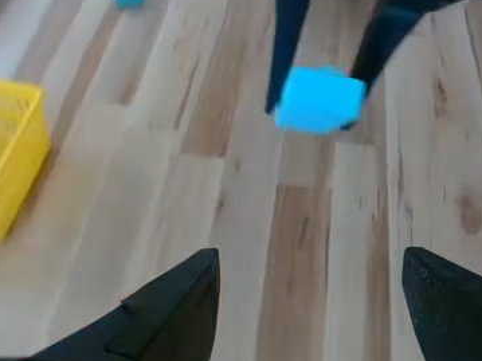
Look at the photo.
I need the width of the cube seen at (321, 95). About 3.2 centimeters.
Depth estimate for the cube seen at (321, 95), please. About 17.2 centimeters.
